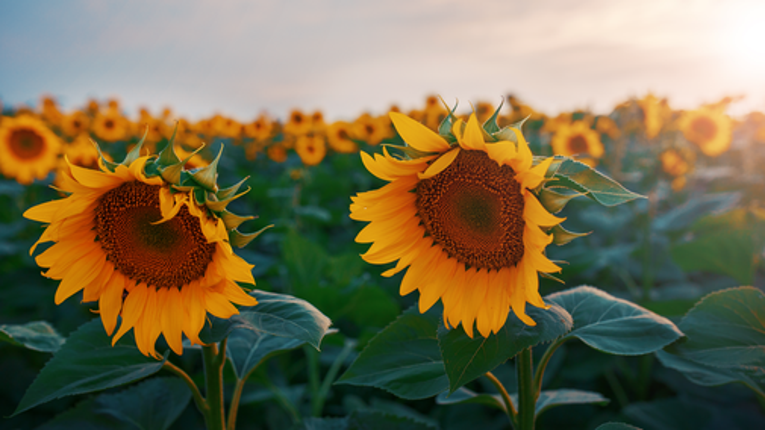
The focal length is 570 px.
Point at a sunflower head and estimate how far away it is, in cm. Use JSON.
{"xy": [146, 246], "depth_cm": 55.8}
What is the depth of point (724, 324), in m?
0.57
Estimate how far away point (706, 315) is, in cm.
58.3
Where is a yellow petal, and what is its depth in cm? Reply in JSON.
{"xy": [132, 309], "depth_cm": 55.9}
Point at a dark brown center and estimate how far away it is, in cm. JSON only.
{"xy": [150, 239], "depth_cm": 55.2}
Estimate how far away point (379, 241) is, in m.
0.57
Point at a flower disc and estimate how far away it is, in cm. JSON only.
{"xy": [474, 211], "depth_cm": 54.9}
